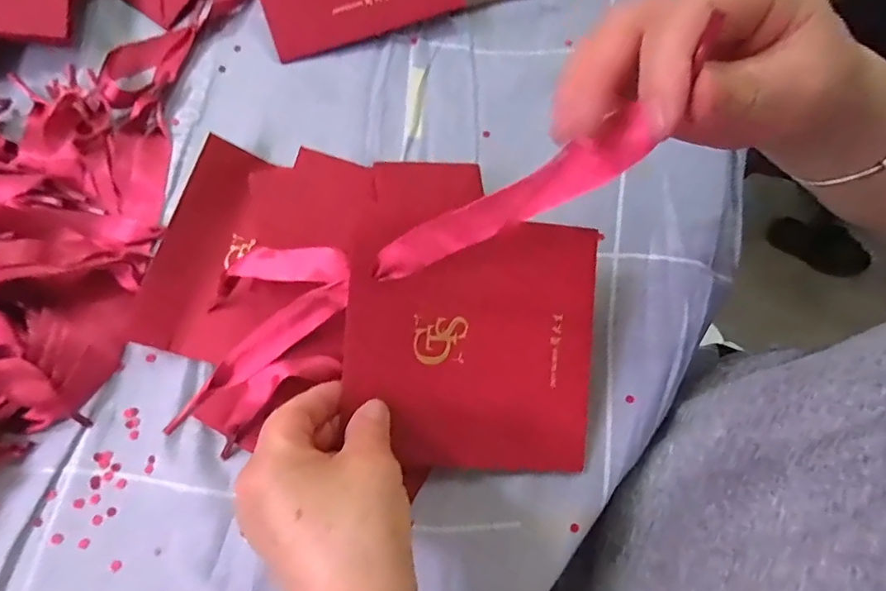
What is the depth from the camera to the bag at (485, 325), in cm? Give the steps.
Opposite edges: (521, 224), (521, 472)
Real span across the view ≈ 13.7 cm
Apparent span = 472 − 224 = 248 px
Focal length ≈ 500 px
Distance = focal length × real span ÷ apparent span = 500 × 13.7 ÷ 248 = 27.6 cm
